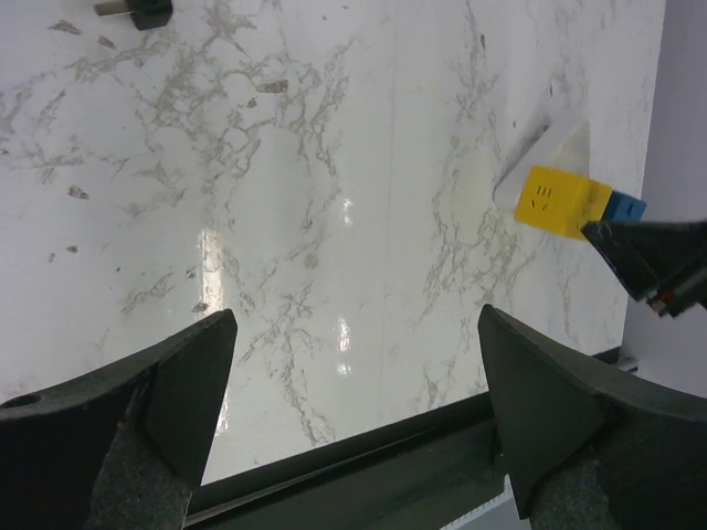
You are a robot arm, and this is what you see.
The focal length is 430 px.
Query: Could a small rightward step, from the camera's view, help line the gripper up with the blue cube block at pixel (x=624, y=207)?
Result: yes
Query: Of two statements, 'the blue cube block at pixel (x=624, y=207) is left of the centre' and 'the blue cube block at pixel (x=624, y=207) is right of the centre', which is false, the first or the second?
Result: the first
